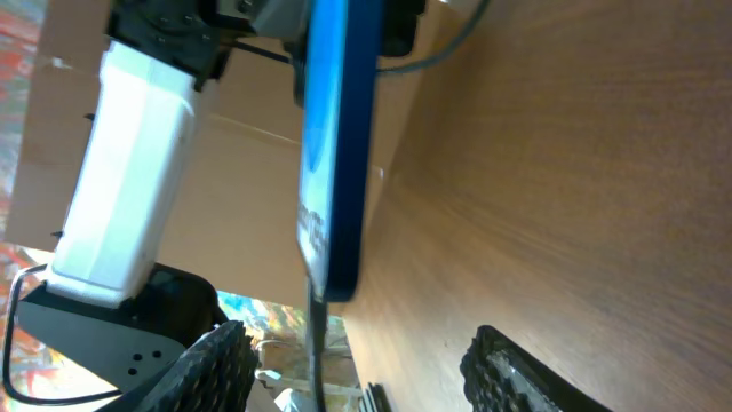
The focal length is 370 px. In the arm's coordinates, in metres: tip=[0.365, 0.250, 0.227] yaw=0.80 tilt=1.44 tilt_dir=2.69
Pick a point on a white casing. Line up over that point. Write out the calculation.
White casing: at (151, 108)
Where the gripper would land: right of the image
Error right in the image ≈ -0.078 m
Error up in the image ≈ 0.164 m
Image right, in the arm's axes = (cos(yaw), sin(yaw)) = (cos(0.80), sin(0.80)) = (0.697, 0.717)
Image up, in the arm's axes = (-sin(yaw), cos(yaw)) = (-0.717, 0.697)
Move = error right × image right + error up × image up = -0.078 × (0.697, 0.717) + 0.164 × (-0.717, 0.697) = (-0.172, 0.058) m
New position = tip + move = (0.365, 0.250) + (-0.172, 0.058) = (0.193, 0.308) m
Distance to move = √((-0.172)² + 0.058²) = 0.182 m
Lined up before the move (within 0.02 m)? 0.182 ≥ 0.02, so no
